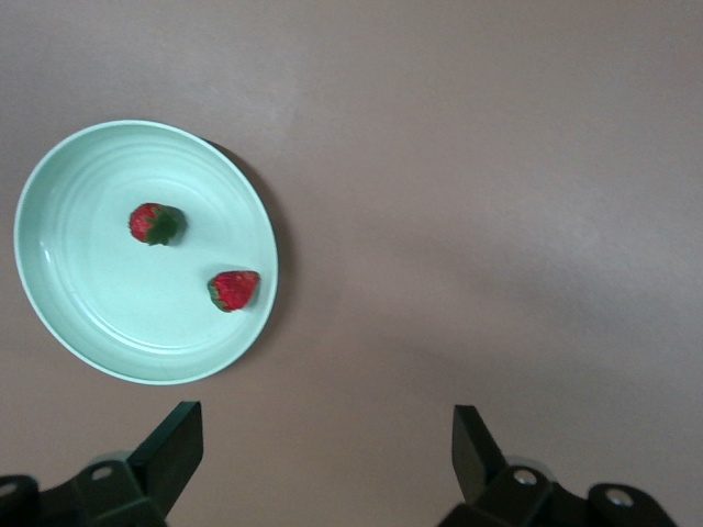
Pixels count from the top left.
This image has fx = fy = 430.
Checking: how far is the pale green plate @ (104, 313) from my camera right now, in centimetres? 34.3cm.
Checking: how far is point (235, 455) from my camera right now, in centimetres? 37.0cm.
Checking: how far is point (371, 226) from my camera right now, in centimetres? 32.2cm.
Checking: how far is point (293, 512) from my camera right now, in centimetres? 37.9cm.
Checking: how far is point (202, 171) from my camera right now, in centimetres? 31.3cm.
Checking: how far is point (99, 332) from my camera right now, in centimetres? 34.2cm.
